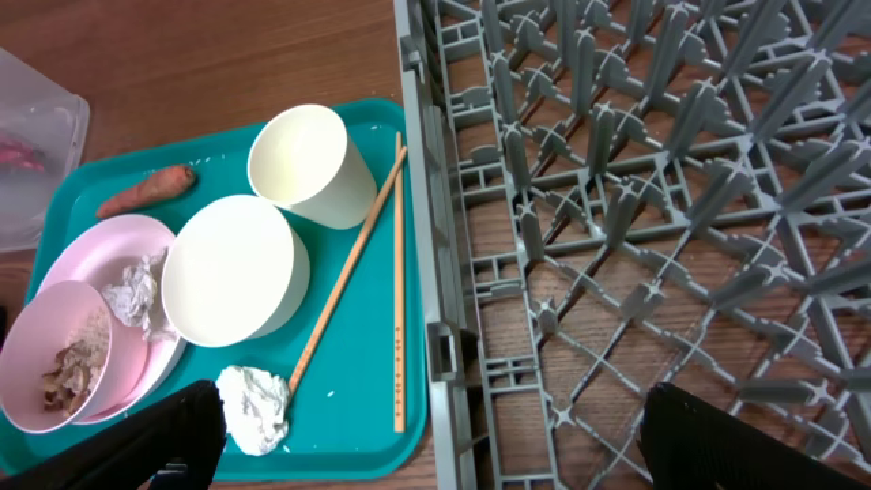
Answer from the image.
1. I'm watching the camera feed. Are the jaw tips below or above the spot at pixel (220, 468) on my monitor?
Above.
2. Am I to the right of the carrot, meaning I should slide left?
Yep.
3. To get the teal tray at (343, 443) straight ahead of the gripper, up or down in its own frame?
down
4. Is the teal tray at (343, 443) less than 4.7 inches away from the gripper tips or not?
Nope.
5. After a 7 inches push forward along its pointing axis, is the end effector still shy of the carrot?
Yep.
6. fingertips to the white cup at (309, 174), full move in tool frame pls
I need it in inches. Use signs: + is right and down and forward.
-3.8, 1.0, 10.5
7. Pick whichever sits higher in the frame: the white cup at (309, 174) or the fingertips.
The white cup at (309, 174).
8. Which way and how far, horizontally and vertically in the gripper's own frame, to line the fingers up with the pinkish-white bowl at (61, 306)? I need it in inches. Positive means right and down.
-13.2, 5.7
